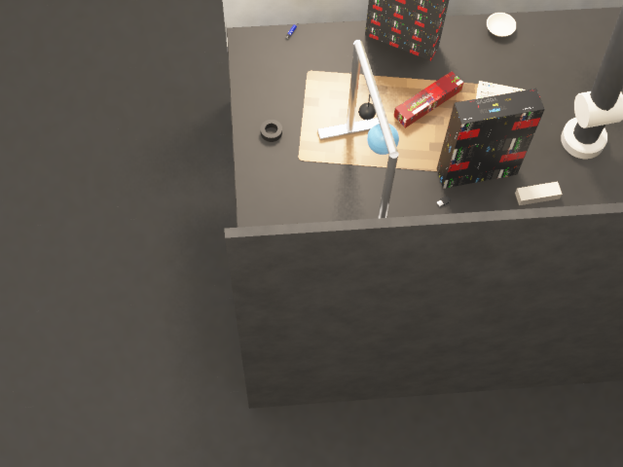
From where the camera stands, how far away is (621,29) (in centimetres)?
202.0

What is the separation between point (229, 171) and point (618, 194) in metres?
1.255

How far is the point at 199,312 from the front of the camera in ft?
9.315

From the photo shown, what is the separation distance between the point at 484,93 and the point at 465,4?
19.18 inches

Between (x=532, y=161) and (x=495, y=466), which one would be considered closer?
(x=532, y=161)

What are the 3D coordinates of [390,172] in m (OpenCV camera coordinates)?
(0.168, -0.129, 2.009)

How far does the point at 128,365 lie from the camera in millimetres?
2762

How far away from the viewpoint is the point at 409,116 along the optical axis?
2375 mm

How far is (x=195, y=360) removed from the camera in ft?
9.096

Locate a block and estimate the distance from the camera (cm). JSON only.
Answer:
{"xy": [538, 193], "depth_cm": 230.0}

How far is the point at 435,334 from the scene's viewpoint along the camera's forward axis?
7.490 feet

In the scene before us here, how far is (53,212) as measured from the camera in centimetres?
298.1

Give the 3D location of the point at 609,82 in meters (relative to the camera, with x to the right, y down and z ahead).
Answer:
(0.673, -0.341, 2.144)

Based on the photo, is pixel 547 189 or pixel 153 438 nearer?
pixel 547 189

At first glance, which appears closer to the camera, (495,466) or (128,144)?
(495,466)

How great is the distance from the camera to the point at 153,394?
107.26 inches

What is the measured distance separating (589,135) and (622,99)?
0.417 feet

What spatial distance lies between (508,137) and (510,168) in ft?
0.517
